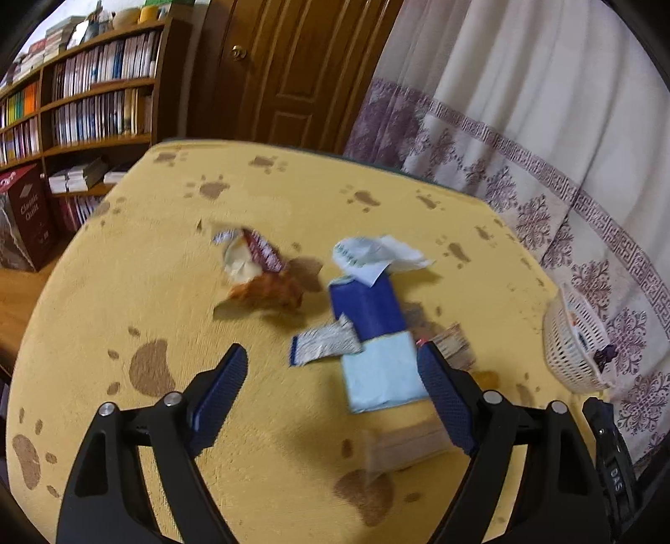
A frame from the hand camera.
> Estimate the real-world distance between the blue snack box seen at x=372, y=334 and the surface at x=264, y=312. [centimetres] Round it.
8 centimetres
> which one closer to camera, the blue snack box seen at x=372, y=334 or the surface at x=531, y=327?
The blue snack box seen at x=372, y=334
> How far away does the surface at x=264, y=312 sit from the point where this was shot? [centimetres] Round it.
17 centimetres
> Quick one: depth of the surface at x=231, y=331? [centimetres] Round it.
18 centimetres
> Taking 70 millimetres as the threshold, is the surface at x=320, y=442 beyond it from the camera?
Yes
